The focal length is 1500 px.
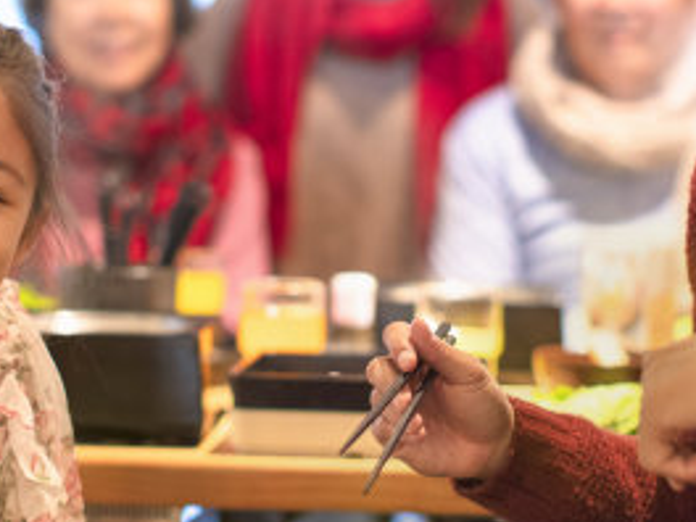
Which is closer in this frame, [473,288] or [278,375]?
[278,375]

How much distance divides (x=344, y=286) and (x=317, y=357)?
1.11 feet

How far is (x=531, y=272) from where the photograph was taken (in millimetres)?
2932

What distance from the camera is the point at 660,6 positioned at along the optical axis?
293 centimetres

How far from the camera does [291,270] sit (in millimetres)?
3409

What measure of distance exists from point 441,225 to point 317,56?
0.55 m

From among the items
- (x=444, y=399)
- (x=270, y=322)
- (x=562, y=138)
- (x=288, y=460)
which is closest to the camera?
(x=444, y=399)

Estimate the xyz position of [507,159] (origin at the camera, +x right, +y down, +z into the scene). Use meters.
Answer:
(0.32, -0.20, 2.96)

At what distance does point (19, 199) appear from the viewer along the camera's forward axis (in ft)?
3.96

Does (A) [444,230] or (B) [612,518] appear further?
(A) [444,230]

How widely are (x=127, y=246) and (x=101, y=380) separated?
453 millimetres

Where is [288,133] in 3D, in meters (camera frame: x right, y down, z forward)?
(-0.13, -0.29, 3.34)

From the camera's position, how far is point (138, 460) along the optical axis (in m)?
1.52

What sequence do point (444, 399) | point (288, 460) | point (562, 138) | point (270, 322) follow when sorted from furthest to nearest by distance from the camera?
1. point (562, 138)
2. point (270, 322)
3. point (288, 460)
4. point (444, 399)

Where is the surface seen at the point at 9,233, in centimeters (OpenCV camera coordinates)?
(-27, -2, 119)

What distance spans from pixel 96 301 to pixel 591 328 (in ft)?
2.04

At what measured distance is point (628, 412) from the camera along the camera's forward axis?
1.52 meters

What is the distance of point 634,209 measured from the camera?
297cm

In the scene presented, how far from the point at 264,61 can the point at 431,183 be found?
46 centimetres

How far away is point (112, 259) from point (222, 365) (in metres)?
0.20

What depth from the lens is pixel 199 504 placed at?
1.53 m

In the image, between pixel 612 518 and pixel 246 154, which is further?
pixel 246 154

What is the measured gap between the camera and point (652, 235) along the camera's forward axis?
6.69 ft
